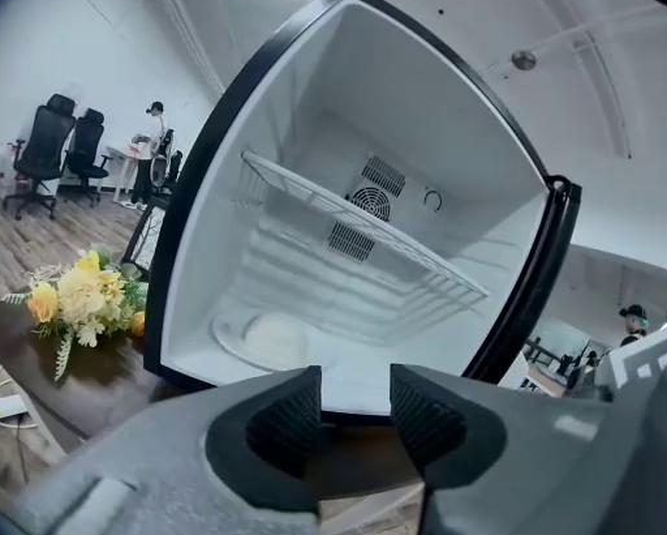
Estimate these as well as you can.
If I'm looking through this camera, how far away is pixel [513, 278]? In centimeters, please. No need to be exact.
22
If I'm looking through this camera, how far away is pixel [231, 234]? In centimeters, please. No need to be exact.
23
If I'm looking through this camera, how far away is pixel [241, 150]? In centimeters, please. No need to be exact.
15
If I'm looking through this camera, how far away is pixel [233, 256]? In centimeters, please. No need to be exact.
29
